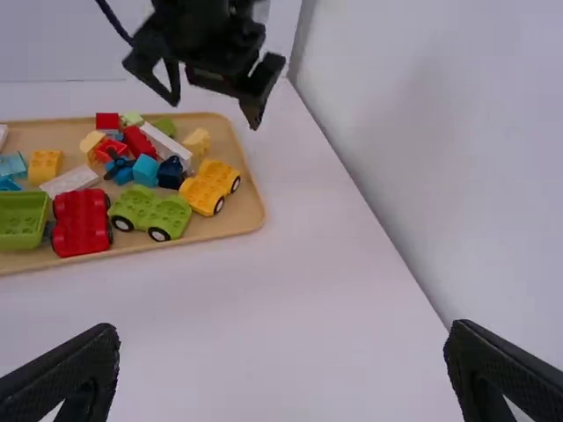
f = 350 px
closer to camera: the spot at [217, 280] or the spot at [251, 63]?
the spot at [251, 63]
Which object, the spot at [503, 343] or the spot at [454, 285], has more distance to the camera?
the spot at [454, 285]
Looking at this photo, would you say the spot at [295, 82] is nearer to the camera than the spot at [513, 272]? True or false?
false
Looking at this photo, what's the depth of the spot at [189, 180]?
about 48.1cm
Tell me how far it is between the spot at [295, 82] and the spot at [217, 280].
about 54.6cm
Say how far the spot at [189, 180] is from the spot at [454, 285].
about 38.9cm
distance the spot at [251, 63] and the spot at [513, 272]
about 35.9cm
